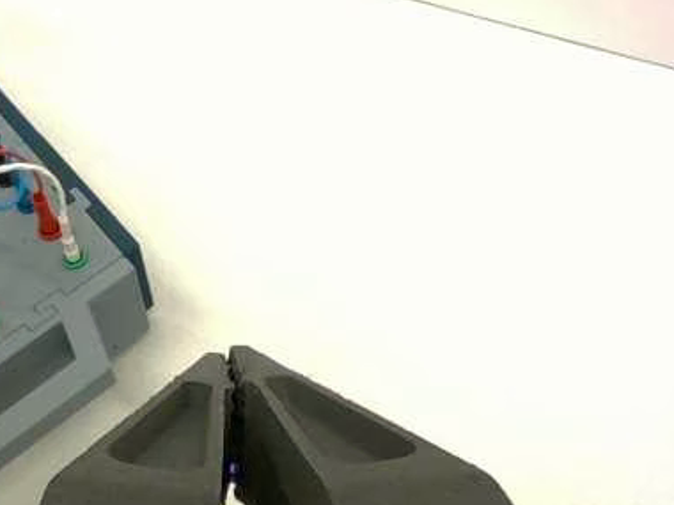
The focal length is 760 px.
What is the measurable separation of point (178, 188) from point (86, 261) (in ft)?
0.469

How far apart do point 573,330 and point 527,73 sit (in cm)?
20.4

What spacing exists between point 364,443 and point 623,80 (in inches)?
21.63

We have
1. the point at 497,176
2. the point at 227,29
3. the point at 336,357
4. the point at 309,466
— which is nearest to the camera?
the point at 309,466

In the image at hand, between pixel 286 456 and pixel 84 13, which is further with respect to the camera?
pixel 84 13

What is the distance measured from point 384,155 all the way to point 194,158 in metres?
0.131

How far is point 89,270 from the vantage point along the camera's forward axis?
373 mm

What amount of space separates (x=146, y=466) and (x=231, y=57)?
20.43 inches

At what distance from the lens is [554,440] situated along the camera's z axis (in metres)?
0.451

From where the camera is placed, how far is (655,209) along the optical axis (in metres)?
0.536

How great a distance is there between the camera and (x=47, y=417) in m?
0.340

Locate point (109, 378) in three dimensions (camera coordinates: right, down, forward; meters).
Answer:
(-0.112, 0.062, 0.359)

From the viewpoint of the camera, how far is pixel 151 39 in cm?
57.3

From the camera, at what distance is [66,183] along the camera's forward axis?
397 mm

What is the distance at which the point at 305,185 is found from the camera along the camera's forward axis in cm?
52.0

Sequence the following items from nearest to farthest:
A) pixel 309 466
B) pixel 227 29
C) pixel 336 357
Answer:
1. pixel 309 466
2. pixel 336 357
3. pixel 227 29

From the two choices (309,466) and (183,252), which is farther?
(183,252)

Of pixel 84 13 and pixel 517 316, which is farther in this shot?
pixel 84 13

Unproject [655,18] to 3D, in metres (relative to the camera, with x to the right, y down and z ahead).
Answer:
(0.210, -0.159, 0.564)

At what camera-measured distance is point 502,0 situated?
1.926 ft

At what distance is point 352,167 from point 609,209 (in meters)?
0.166

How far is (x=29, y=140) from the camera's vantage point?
16.16 inches

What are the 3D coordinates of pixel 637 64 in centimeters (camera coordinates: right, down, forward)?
(21.1, -13.6, 59.8)
